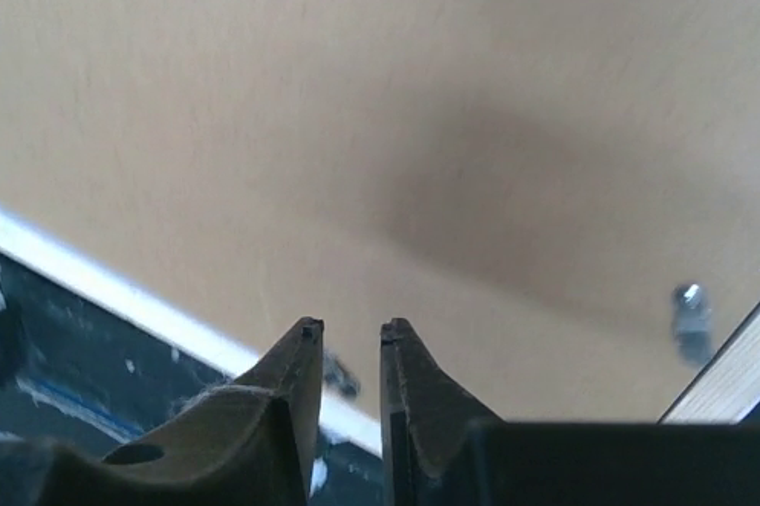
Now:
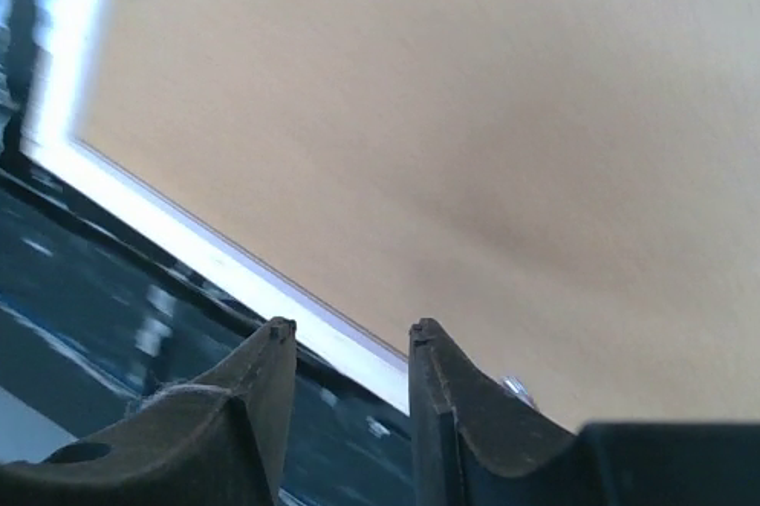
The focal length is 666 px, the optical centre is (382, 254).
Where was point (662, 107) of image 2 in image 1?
out of view
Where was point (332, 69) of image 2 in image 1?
out of view
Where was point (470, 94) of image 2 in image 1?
[196, 3]
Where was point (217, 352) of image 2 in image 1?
[68, 320]
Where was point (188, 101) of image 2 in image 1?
out of view
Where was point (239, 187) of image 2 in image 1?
[2, 144]
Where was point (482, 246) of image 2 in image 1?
[256, 184]
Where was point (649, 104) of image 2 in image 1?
out of view
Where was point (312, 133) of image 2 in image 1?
[51, 73]
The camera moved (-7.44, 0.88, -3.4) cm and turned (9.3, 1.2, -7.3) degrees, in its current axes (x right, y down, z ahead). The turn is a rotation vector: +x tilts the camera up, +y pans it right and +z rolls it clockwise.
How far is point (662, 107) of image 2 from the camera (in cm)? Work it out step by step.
Same point in image 1: out of view, so can't triangulate
Depth ≈ 19.9 cm
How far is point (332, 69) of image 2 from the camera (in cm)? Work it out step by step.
Same point in image 1: out of view, so can't triangulate
Depth ≈ 23.0 cm
